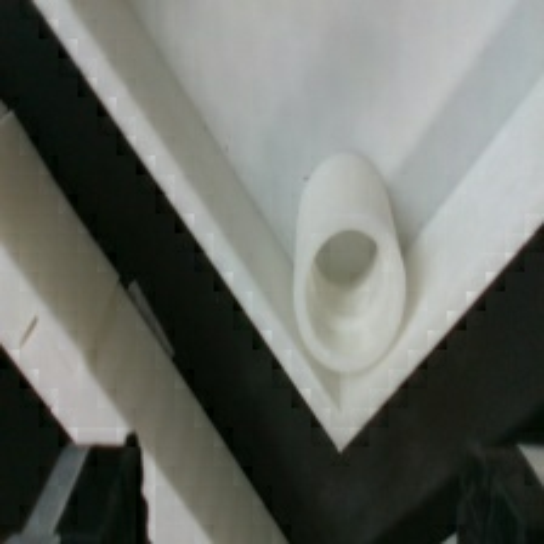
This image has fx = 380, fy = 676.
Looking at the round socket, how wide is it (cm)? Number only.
3.0
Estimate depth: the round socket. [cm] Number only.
13.4
